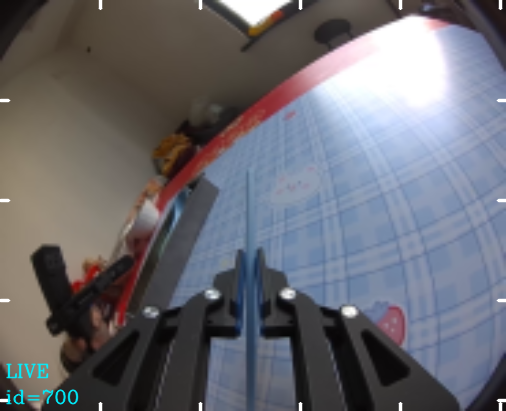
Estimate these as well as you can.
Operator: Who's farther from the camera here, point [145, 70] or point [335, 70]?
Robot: Point [145, 70]
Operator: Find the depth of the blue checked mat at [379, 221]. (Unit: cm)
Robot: 10.5 cm
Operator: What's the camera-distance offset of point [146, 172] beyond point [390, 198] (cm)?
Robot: 94.5 cm
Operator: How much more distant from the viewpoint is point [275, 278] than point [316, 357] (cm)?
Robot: 4.7 cm
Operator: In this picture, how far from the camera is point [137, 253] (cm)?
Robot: 59.0 cm
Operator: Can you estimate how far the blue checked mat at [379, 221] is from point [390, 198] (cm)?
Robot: 1.9 cm
